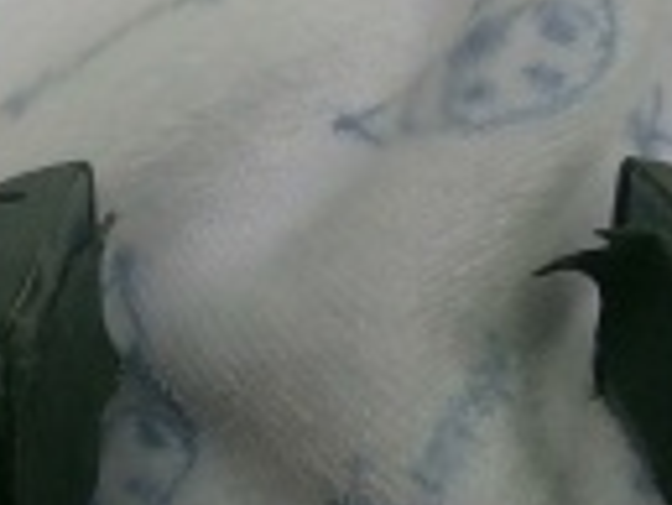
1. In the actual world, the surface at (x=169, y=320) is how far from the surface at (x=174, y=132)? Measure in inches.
around 0.8 in
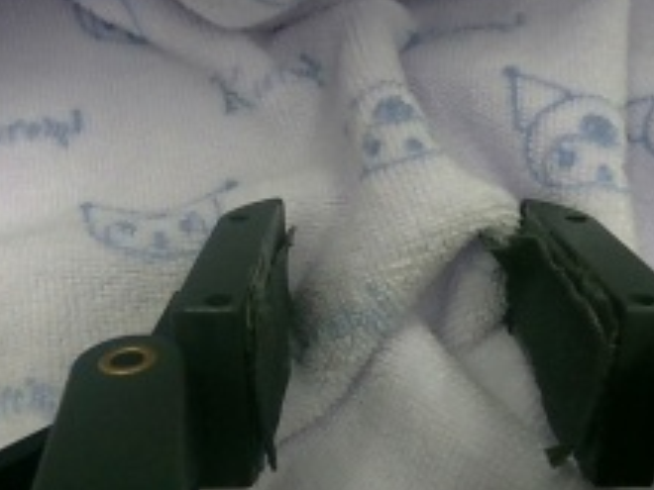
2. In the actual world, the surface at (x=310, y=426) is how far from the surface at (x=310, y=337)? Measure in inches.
around 0.5 in
